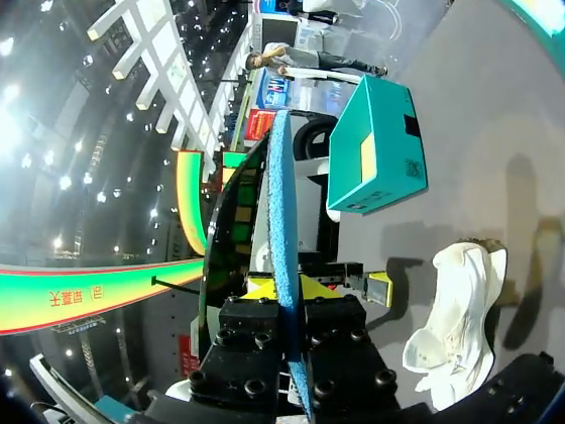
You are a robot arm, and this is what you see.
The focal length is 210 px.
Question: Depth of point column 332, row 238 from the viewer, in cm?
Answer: Around 261.8 centimeters.

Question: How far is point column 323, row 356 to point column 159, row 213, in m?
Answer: Straight line: 7.362 meters.

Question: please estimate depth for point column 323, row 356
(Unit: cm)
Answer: It's 6.5 centimeters away.

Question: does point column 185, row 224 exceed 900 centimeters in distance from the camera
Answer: nope

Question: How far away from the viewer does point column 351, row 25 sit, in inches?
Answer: Close to 114.5 inches.

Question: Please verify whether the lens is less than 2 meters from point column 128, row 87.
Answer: nope

